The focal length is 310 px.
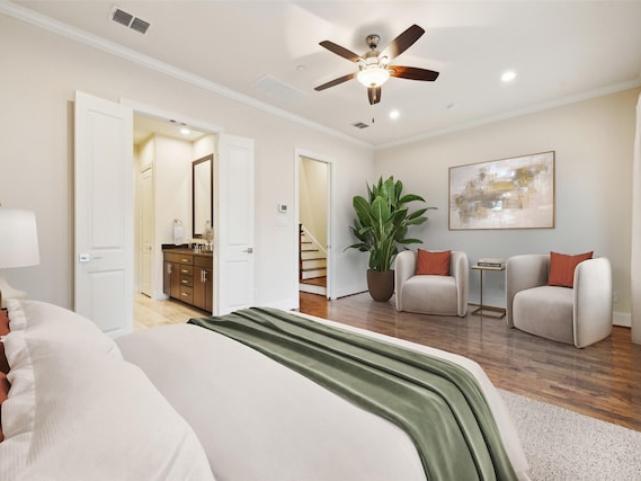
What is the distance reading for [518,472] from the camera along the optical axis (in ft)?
3.76

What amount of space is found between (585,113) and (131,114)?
17.1 feet

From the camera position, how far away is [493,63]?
3.11m

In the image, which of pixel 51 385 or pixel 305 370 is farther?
pixel 305 370

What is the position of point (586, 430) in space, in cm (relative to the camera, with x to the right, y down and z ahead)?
(148, 106, 167)

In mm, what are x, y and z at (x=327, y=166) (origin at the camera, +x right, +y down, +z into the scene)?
(120, -1282, 5311)

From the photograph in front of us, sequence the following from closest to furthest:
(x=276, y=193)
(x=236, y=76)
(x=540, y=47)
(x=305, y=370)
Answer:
1. (x=305, y=370)
2. (x=540, y=47)
3. (x=236, y=76)
4. (x=276, y=193)

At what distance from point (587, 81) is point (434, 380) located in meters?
4.28

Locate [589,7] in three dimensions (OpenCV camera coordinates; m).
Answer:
(2.11, -1.82, 2.35)

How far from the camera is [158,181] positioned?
17.6ft

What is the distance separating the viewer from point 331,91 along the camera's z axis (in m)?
3.78

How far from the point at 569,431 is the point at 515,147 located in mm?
3860

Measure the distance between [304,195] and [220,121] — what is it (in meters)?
3.53

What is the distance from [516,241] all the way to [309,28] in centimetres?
380

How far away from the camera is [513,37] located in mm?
2712

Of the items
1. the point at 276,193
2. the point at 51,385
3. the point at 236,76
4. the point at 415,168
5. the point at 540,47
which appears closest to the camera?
the point at 51,385

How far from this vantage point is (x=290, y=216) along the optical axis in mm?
4545

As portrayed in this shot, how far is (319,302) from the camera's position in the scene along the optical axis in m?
5.12

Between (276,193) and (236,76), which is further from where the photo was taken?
(276,193)

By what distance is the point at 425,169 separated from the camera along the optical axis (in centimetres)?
532

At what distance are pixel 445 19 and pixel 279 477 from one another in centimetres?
316

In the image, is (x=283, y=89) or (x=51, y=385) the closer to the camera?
(x=51, y=385)

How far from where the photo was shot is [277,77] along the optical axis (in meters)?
3.45
